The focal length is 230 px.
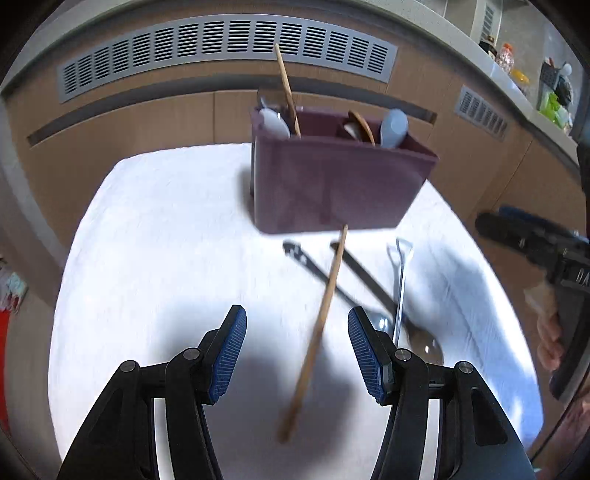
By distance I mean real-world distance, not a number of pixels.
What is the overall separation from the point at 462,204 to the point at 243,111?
720 mm

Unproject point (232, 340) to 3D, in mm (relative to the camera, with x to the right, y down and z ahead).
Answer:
(-27, 39, 90)

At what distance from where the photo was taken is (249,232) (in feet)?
0.722

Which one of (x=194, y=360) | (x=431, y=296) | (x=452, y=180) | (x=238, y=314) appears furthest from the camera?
(x=452, y=180)

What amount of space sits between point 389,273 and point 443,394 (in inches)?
6.44

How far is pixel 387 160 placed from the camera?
0.571ft

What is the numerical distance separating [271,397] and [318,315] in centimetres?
7.4

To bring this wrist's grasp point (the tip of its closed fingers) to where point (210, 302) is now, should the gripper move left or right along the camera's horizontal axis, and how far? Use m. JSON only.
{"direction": "left", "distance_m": 0.067}

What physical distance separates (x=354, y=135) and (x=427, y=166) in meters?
0.081

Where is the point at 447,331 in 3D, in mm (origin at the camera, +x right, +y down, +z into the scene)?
(150, 81, 178)

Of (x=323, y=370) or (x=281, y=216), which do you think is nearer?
(x=323, y=370)

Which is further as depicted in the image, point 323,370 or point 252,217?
point 252,217

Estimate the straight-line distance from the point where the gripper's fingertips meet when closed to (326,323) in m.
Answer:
0.054

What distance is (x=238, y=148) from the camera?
1.073ft

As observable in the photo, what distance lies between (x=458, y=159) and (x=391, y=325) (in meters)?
0.538

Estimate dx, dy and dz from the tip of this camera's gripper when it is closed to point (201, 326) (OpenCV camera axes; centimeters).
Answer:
(-7.0, 2.3, 2.4)

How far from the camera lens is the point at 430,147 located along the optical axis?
0.415m

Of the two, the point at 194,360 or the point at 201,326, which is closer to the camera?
the point at 194,360

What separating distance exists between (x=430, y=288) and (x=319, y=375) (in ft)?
0.490

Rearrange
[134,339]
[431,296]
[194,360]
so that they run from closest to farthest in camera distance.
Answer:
[194,360]
[134,339]
[431,296]

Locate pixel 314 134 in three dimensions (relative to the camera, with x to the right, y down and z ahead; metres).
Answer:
(0.020, -0.120, 0.215)

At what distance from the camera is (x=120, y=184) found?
235 mm

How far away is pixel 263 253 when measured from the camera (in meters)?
0.207

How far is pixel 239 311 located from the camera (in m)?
0.107

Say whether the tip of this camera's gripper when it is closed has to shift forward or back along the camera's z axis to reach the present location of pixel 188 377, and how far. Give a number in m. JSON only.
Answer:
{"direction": "back", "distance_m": 0.070}

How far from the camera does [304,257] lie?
0.211 m

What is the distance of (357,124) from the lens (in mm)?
200
